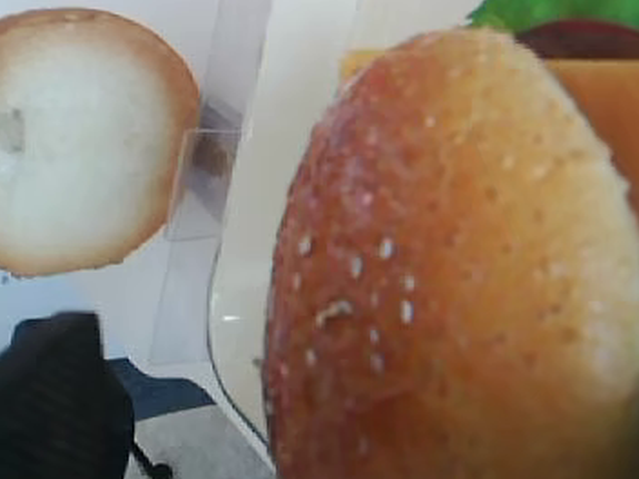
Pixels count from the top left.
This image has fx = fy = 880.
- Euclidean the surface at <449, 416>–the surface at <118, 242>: 248 millimeters
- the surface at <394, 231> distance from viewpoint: 100 millimeters
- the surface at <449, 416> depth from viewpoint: 95 millimeters
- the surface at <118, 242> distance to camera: 327 millimeters
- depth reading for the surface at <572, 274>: 94 millimeters
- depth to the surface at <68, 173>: 302 millimeters
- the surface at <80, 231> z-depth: 314 millimeters
